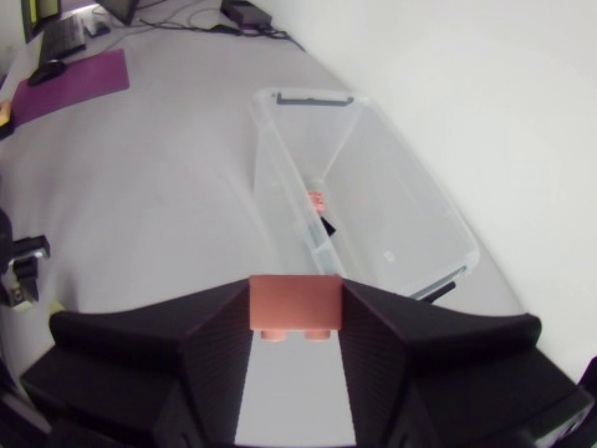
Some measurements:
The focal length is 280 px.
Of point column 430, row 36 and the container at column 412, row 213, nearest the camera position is the container at column 412, row 213.
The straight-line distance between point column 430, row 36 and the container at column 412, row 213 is 45.0 centimeters.
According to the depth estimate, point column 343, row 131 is 41.6 centimeters from the camera.
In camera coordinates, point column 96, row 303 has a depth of 28.7 centimeters.
